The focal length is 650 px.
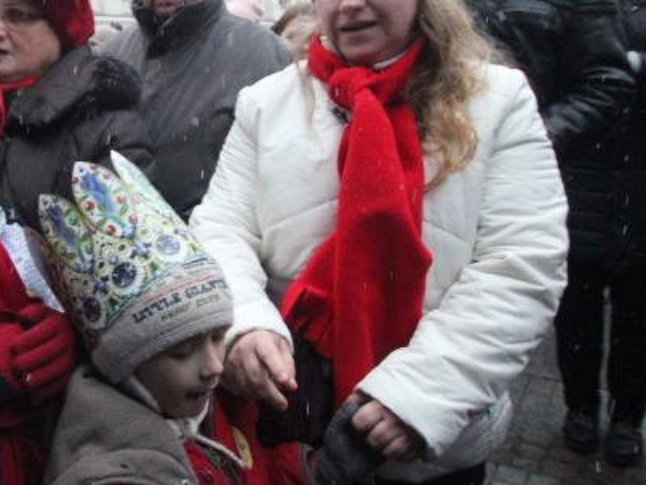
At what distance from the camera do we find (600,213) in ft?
9.82

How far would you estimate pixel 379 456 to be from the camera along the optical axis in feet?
5.09

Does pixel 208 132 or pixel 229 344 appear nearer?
pixel 229 344

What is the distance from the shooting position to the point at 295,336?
1.65 m

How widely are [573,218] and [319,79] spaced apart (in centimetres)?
164

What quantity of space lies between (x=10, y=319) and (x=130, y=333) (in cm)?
26

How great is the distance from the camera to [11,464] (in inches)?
48.5

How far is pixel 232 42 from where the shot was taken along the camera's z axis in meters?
2.72

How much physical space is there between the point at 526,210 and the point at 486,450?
61 cm

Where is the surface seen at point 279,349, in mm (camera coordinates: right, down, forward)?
(-108, 238, 1524)

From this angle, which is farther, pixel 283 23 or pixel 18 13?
pixel 283 23

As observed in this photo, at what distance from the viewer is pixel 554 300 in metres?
1.70

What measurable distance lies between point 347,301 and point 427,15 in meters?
0.80

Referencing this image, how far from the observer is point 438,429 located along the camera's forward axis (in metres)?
1.53

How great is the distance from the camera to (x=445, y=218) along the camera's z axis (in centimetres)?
166

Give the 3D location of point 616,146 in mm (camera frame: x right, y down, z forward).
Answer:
(1187, -420, 2997)

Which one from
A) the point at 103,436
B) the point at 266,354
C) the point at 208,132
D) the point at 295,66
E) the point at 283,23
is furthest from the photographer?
the point at 283,23

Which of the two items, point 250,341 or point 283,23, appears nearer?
point 250,341

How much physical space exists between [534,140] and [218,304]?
91 centimetres

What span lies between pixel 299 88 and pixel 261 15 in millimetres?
4710

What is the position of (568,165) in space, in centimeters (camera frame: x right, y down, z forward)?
(100, -34, 298)

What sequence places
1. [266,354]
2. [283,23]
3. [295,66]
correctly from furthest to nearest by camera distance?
[283,23], [295,66], [266,354]

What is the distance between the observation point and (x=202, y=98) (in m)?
2.55
